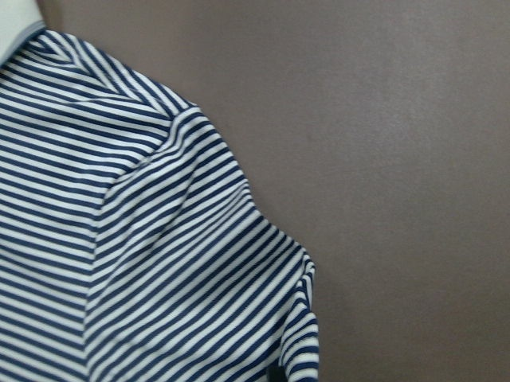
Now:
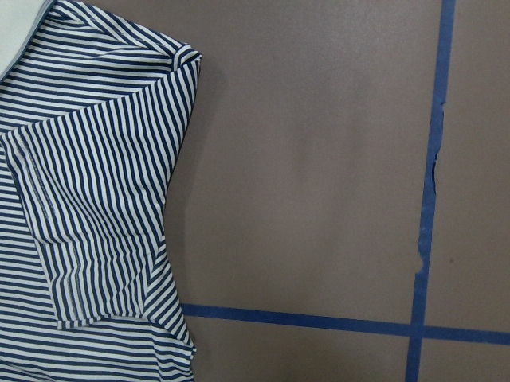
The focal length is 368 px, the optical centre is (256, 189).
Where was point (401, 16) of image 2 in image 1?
[492, 109]
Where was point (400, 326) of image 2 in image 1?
out of view
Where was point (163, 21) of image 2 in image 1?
[171, 72]
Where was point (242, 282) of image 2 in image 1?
out of view
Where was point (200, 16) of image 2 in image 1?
[219, 72]
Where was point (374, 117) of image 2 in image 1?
[446, 243]
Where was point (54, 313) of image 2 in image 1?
out of view
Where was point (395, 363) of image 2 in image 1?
out of view
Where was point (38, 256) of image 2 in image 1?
out of view
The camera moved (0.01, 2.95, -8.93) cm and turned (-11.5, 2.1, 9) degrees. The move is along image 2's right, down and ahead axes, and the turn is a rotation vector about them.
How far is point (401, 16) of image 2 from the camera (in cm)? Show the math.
In image 1: (492, 109)
Lens distortion: small
Without the rotation = (492, 109) rotated by (11.5, -2.1, -9) degrees = (469, -8)
Disparity in x = 469 - 401 = 68 px
Pixels from centre = 469 - 256 = 213 px
Depth = (focal length * move right - pixels from centre * move ahead) / disparity = (368 * 0.01 - 213 * (-8.93)) / 68 = (3.68 - (-1902.09)) / 68 = 1905.77 / 68 = 28.0 cm
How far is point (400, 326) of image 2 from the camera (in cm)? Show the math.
In image 1: out of view, so can't triangulate
Estimated depth: about 28.4 cm
